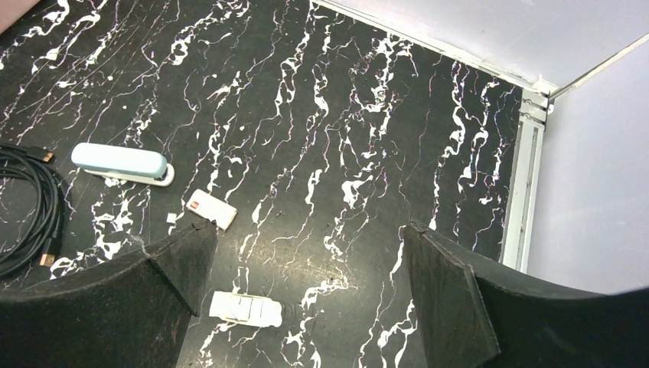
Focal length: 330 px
(1) How far is the stapler at (109, 161) laterally from where the fingertips are? I need it in cm.
Solution: left: 24cm
(2) Is the stapler at (109, 161) still farther away than 10cm along the line the tool tip is pointing? Yes or no?
Solution: yes
